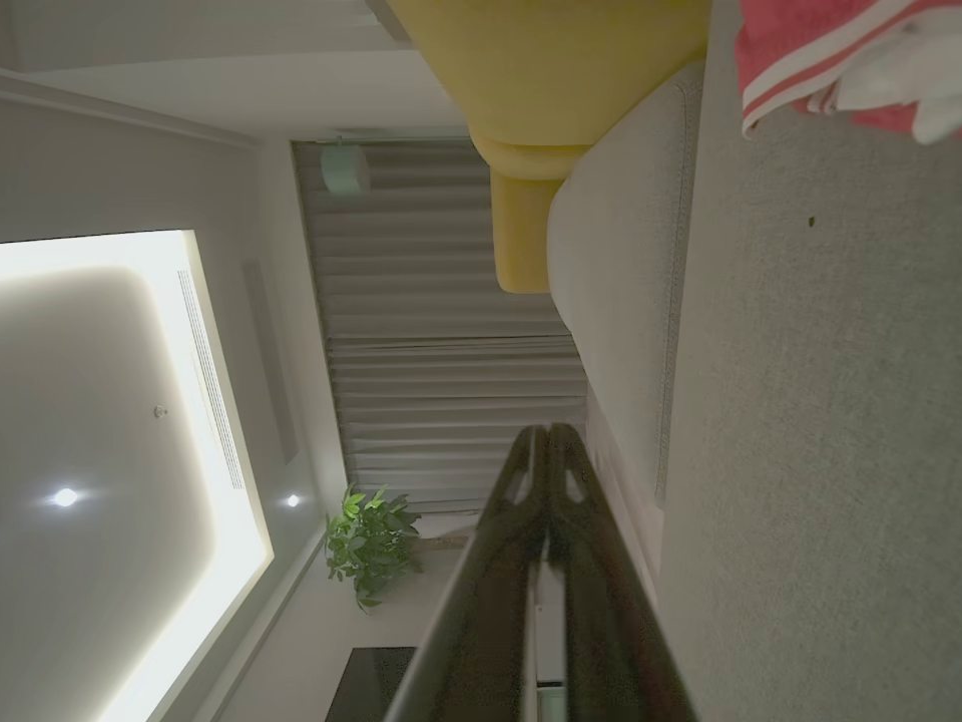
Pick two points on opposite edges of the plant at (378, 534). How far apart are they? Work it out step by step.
Real size ≈ 71.7 cm
Edge pixels: (330, 572), (408, 511)
Size in the image = √((408 - 330)² + (572 - 511)²) = 99 px
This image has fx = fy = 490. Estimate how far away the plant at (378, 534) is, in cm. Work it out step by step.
Distance from the camera = focal length · real size / size in the image = 490 · 71.7 / 99 = 354.9 cm
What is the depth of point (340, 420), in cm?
403.0
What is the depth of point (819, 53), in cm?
13.9
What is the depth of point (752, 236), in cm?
25.4
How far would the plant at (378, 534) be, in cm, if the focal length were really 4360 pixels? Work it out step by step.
Distance from the camera = focal length · real size / size in the image = 4360 · 71.7 / 99 = 3157.7 cm
